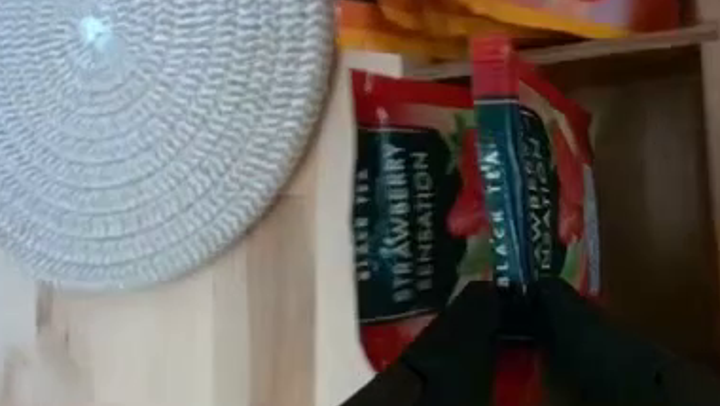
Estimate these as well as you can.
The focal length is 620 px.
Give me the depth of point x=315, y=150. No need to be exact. Approx. 0.22 meters
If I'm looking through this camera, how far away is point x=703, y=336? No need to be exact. Approx. 0.16 meters
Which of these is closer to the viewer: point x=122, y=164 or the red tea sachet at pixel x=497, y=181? The red tea sachet at pixel x=497, y=181
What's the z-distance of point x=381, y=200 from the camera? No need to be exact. Approx. 0.13 meters
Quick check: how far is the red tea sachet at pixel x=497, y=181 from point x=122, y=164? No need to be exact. Approx. 0.19 meters
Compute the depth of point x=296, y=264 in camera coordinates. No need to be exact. Approx. 0.22 meters
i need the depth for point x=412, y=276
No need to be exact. Approx. 0.13 meters
